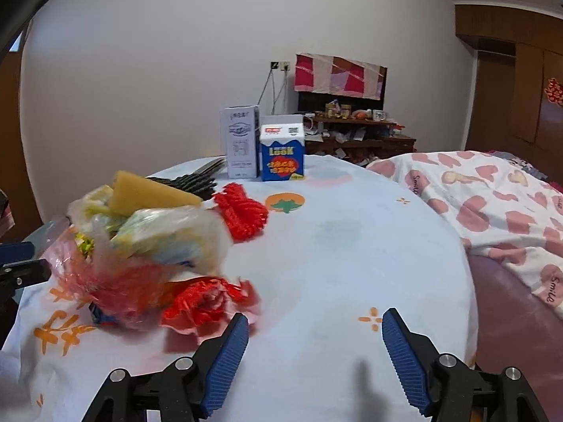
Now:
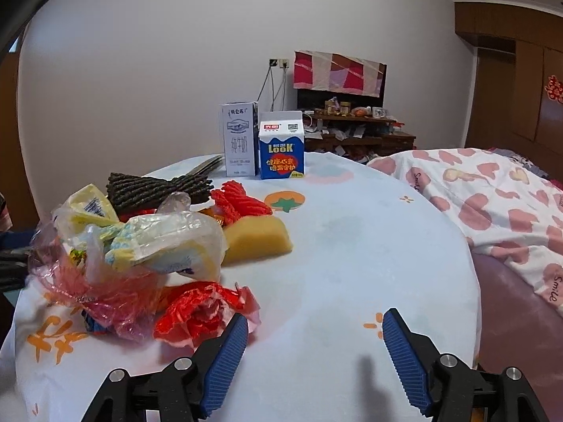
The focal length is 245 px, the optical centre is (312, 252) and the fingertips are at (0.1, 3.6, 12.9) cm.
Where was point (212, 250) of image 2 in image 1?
[214, 243]
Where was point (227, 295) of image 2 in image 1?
[230, 289]
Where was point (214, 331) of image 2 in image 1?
[217, 322]
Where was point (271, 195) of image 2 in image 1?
[271, 197]
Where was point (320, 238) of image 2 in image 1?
[319, 238]
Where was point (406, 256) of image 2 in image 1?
[402, 256]
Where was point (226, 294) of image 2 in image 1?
[229, 288]
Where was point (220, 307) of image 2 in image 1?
[223, 300]
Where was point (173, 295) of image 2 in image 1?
[178, 289]
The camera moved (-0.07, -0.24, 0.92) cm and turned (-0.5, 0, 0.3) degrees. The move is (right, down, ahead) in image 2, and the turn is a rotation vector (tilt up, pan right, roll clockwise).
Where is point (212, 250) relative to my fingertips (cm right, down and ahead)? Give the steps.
Same point in image 1: (214, 243)
Lens distortion: small
Without the rotation = (214, 243) rotated by (0.5, 0, -0.3) degrees = (214, 241)
Disparity in y = 241 - 250 = -9 px, too small to triangulate
Depth by eye ≈ 15.1 cm
Right of the camera ≈ -6.5 cm
Down from the camera ≈ -0.1 cm
Offset = (right, down, depth) - fingertips = (-6.5, -0.1, 15.1) - (0.1, 3.6, 12.9) = (-6.6, -3.7, 2.2) cm
Between the fingers? no
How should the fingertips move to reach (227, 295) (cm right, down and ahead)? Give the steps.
Same point in image 1: (230, 289)
Lens distortion: small
Without the rotation = (230, 289) rotated by (0.5, 0, -0.3) degrees = (230, 287)
Disparity in y = 287 - 295 = -8 px, too small to triangulate
Depth by eye ≈ 14.5 cm
Right of the camera ≈ -5.3 cm
Down from the camera ≈ 2.7 cm
Offset = (right, down, depth) - fingertips = (-5.3, 2.7, 14.5) - (0.1, 3.6, 12.9) = (-5.4, -0.9, 1.6) cm
Between the fingers? no
